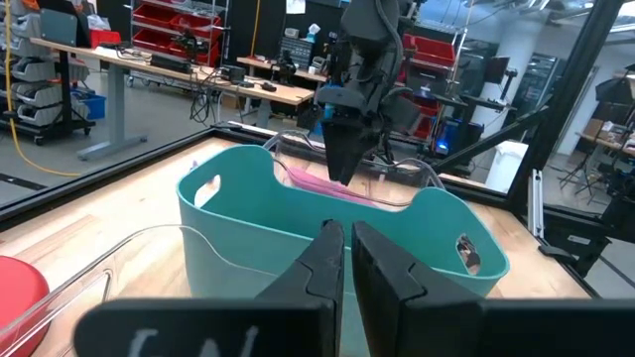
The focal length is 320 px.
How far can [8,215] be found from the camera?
351 mm

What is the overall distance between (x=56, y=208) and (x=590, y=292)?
0.749 metres

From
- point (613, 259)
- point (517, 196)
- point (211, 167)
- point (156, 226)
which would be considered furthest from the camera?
point (613, 259)

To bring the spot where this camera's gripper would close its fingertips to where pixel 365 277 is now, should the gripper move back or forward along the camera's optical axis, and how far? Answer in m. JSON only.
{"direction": "back", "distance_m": 0.026}

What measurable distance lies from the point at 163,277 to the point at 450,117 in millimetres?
3874

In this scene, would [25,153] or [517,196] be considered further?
[25,153]

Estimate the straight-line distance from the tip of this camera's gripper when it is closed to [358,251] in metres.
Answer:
0.021

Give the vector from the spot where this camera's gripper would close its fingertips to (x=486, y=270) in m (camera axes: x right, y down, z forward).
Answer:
(0.127, 0.054, 0.153)

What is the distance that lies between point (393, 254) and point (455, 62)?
4.317 meters

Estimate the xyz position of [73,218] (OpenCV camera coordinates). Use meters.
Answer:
(-0.298, 0.045, 0.384)

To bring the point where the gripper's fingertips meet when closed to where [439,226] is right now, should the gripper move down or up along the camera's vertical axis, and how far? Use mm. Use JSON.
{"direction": "down", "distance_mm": 33}

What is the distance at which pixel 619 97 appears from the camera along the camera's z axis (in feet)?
11.571

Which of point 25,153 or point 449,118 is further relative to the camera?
point 449,118

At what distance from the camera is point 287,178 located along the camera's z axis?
1.465 ft

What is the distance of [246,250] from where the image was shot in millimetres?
239

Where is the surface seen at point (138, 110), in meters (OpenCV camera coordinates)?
(-2.016, -0.787, 3.535)

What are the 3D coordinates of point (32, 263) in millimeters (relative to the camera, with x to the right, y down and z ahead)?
(-282, 80, 311)

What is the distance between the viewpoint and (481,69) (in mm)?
3652

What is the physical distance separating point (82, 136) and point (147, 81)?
199.0 cm

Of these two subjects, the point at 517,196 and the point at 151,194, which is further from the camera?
the point at 517,196

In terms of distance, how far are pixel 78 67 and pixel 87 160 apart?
850 mm

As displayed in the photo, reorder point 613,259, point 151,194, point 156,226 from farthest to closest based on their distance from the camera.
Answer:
point 613,259, point 151,194, point 156,226

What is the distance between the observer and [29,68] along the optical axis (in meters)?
2.227

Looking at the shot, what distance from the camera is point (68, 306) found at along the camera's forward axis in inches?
10.98

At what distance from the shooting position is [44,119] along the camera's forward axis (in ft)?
7.846

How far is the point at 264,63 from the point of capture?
421.5 cm

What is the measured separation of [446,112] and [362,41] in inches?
151.83
